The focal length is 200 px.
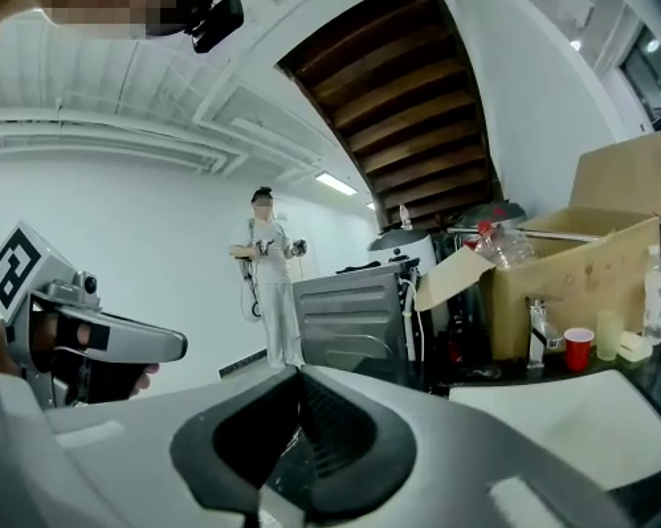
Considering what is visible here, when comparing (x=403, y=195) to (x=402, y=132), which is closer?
(x=402, y=132)

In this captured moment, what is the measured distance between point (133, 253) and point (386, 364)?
1.973 metres

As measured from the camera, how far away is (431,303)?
0.550 m

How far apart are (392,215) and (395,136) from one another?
1043 millimetres

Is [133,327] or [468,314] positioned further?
[468,314]

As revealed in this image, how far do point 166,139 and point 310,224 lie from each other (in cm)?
240.9

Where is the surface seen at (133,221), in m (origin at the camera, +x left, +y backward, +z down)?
(1.695, -1.222, -0.383)

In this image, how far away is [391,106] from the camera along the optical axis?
144.9 centimetres

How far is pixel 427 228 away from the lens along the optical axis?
2.490m

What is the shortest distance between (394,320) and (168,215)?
2057 mm

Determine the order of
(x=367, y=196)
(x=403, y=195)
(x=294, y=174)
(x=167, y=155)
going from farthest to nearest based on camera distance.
(x=367, y=196), (x=294, y=174), (x=403, y=195), (x=167, y=155)

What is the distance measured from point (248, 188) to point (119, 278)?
1834mm

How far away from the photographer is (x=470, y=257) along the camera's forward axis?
660 mm

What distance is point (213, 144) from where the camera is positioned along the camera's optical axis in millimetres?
1590

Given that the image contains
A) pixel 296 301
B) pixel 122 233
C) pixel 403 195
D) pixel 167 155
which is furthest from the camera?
pixel 403 195

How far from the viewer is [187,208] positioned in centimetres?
168.6

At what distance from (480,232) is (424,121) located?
1296 millimetres

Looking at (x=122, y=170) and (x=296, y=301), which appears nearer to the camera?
(x=296, y=301)

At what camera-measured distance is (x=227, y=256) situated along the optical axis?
2003 millimetres

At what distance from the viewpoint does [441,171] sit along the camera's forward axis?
1893mm

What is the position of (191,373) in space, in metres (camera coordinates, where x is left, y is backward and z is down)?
(1.242, -1.425, 1.028)

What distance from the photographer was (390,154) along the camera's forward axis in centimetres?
185.4

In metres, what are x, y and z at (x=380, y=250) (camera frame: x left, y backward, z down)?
(-0.401, -1.595, -0.105)
